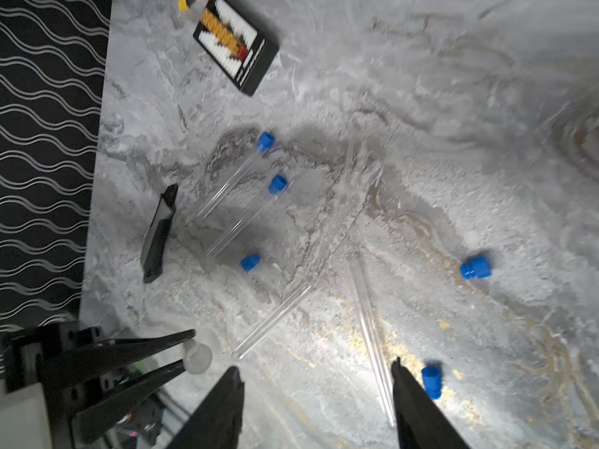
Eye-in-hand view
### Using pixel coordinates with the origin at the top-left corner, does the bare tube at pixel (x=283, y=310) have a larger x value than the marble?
no

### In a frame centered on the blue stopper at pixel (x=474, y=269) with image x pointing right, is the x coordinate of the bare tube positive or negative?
negative

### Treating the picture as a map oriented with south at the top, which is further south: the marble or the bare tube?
the marble

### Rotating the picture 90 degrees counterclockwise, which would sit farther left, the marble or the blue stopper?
the marble

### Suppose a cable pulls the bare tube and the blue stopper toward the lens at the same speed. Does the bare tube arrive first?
no

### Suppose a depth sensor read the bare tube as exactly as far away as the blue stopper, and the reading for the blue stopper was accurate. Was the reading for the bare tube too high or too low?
too low

